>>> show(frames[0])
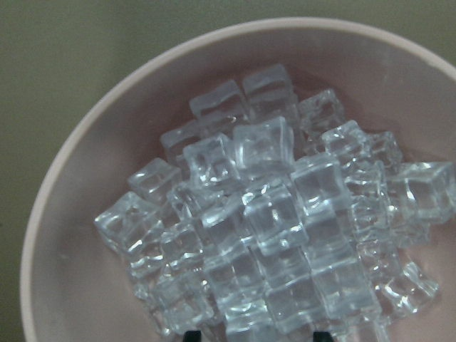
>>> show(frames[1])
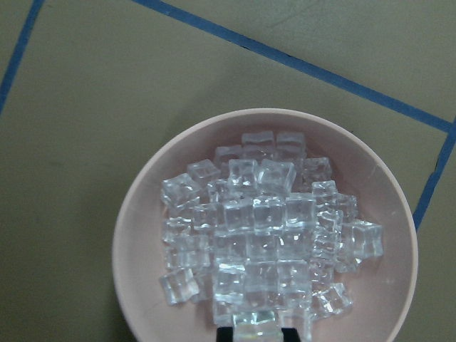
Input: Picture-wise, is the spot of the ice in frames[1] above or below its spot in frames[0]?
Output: below
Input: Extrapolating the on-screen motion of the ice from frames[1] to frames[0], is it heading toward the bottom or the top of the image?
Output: the top
